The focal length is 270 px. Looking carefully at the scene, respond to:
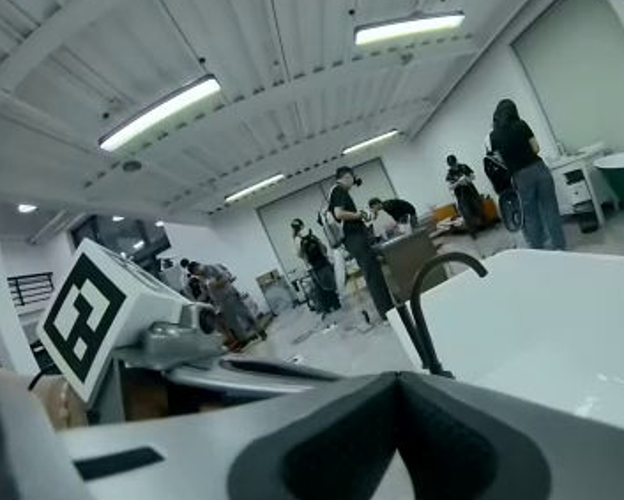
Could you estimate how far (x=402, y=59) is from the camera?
253.3 centimetres

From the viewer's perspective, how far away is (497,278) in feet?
3.550

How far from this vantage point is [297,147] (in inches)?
196.62

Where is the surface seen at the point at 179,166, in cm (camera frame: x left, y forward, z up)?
(204.7, 400.7, 121.0)

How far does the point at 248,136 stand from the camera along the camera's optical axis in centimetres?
400.5

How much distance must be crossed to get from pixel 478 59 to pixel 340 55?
247.0 centimetres

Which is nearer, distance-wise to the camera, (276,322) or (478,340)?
(478,340)

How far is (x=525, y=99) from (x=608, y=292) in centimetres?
369.1

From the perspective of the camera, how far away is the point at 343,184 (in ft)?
8.880

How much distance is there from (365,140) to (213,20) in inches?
144.03

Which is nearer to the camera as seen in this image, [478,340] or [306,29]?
[478,340]

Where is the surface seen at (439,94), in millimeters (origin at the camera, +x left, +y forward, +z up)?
(-2287, 4271, 3068)

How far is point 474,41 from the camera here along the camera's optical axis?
107.98 inches

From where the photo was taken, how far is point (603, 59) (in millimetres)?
1301

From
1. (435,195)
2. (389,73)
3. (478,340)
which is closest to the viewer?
(478,340)

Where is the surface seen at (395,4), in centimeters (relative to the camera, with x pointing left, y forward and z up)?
(-64.8, 202.4, 250.3)

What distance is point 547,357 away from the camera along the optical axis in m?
0.817

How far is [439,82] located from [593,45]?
2.880 metres

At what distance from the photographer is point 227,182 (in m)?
5.161

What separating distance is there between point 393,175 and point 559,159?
316.0 cm

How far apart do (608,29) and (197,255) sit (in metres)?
7.721

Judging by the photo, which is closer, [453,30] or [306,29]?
[306,29]

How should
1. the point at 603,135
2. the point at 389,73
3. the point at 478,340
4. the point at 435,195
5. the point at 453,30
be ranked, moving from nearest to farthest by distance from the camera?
the point at 478,340, the point at 603,135, the point at 453,30, the point at 389,73, the point at 435,195
